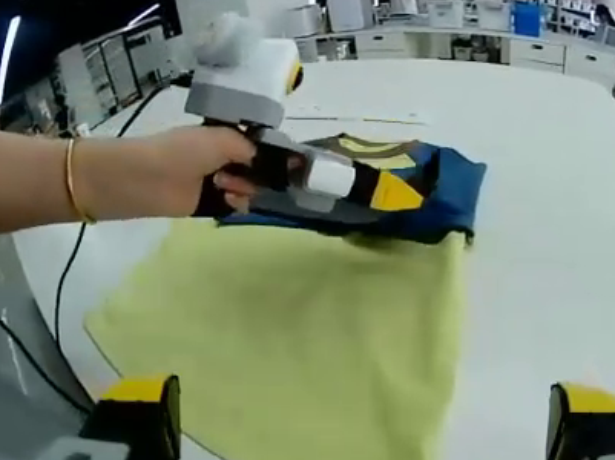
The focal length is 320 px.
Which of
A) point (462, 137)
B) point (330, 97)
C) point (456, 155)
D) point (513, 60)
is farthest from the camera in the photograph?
point (513, 60)

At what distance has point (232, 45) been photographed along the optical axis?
6.92 inches

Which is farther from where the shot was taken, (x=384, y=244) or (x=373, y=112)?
(x=373, y=112)

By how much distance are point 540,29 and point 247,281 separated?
2509 millimetres

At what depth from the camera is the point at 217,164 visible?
19.6 centimetres

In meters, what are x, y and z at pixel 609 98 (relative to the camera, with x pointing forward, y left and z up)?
(0.501, -0.757, 0.351)

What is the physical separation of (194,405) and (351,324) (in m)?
0.139

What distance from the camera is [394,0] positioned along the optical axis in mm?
2628

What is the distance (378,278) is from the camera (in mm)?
260

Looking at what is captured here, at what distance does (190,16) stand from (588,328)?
12.555 feet

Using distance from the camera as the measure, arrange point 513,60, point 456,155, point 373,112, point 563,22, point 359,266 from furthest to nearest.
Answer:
point 563,22 → point 513,60 → point 373,112 → point 456,155 → point 359,266

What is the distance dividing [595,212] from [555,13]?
21.386 ft

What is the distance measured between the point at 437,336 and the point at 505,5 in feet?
8.170

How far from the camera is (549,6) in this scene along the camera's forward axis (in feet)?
11.507

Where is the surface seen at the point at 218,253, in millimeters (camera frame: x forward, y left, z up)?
(337, 96, -25)

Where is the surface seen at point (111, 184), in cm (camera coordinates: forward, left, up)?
(17.7, 12.6, 2.8)

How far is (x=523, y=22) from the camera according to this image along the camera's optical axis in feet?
5.026

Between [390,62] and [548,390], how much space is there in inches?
40.06

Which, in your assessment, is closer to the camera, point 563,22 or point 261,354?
point 261,354

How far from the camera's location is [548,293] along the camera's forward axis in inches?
7.85

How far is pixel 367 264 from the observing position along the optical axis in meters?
0.274

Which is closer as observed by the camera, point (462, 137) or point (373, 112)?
point (462, 137)

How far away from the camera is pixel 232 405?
0.204 meters
